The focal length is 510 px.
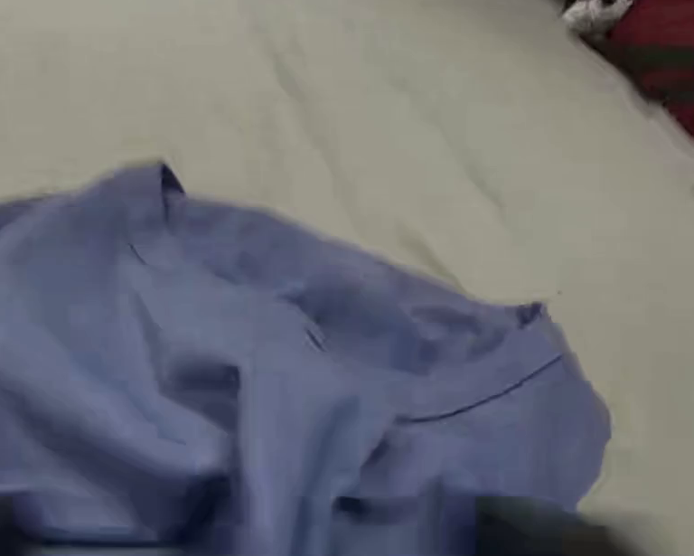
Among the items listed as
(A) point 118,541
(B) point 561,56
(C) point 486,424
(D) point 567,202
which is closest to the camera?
(A) point 118,541

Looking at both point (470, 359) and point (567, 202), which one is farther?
point (567, 202)

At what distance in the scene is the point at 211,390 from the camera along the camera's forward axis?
0.425 feet

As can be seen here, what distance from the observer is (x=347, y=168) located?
0.309 meters

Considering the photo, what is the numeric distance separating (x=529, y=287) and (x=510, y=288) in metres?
0.013

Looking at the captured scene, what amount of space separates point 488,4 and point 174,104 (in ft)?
1.797

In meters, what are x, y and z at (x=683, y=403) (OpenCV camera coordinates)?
(0.195, 0.070, 0.252)

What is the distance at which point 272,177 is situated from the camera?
287 millimetres

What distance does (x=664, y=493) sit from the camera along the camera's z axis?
21.1 cm

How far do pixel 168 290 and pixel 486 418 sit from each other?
0.108 m

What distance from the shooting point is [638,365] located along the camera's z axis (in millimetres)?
262

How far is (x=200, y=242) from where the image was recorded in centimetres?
17.5

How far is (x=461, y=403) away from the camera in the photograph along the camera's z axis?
15.9cm

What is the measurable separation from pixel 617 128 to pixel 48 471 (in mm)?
546

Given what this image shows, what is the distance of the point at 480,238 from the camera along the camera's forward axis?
11.65 inches

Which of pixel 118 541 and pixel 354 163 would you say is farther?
pixel 354 163

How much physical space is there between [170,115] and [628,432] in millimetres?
323

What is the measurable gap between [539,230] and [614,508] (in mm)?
175

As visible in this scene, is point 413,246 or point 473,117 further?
point 473,117

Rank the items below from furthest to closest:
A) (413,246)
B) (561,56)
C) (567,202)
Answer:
(561,56) → (567,202) → (413,246)

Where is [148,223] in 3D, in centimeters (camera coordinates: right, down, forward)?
(-6.9, -1.9, 17.1)

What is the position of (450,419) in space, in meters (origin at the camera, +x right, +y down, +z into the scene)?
(0.033, 0.043, 0.153)

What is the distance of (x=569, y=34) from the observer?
651mm
